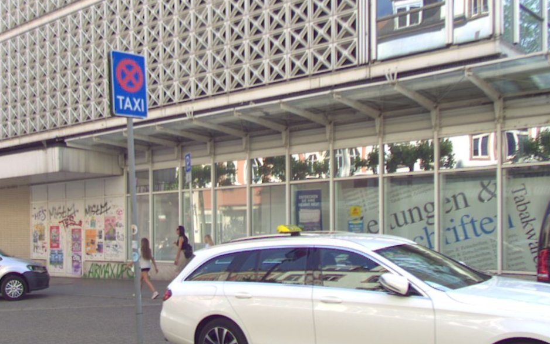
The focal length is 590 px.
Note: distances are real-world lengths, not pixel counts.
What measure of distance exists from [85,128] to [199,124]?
629cm

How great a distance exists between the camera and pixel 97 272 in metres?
19.8

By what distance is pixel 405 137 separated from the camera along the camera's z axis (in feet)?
47.7

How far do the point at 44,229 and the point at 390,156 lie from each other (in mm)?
13893

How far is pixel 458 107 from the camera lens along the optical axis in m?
14.0

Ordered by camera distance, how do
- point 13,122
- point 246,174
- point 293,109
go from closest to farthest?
point 293,109 < point 246,174 < point 13,122

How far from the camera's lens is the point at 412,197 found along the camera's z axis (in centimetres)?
1501

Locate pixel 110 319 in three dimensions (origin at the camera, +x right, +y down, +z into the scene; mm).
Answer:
(-2984, 2603, 10225)

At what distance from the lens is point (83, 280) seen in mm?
19839

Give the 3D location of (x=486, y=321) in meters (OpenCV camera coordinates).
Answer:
(1.62, 1.13, 4.74)

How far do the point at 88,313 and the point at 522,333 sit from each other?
869 cm

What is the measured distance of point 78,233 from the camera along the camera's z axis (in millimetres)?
20758

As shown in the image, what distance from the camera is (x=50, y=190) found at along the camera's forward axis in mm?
21826

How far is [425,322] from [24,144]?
64.6ft

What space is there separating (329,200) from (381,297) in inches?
396

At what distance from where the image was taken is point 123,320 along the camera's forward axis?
33.0 ft

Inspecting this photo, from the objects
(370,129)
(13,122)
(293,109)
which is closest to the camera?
(293,109)

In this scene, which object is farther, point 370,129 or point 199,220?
point 199,220

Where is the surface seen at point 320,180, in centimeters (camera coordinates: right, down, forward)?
(114, 23, 1568)

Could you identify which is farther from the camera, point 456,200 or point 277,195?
point 277,195

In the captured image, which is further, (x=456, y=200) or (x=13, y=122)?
(x=13, y=122)

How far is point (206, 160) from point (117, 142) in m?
2.84

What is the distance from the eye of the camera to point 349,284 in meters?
5.43
